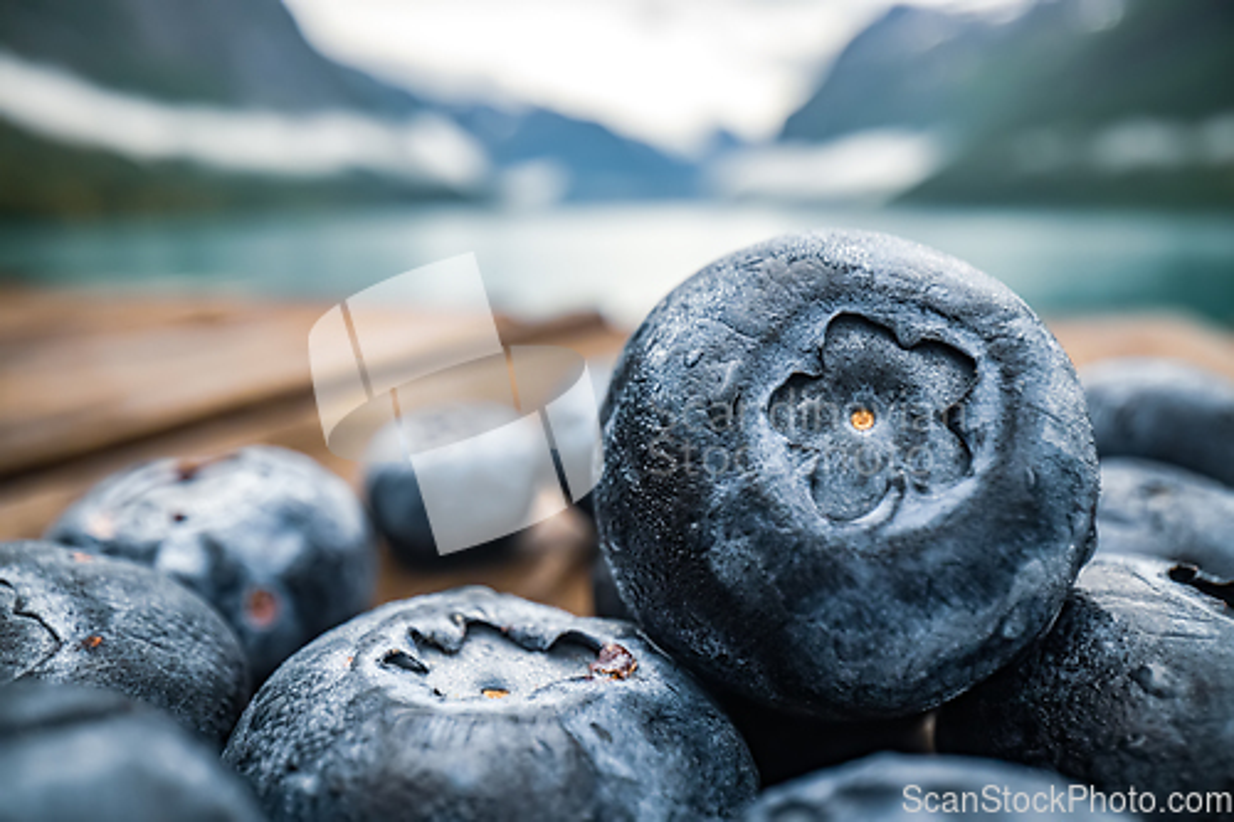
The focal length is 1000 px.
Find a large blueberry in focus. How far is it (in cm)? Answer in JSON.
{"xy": [487, 722], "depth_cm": 2.9}
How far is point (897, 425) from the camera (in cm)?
3.2
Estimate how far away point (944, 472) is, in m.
0.03
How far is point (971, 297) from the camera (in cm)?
3.3
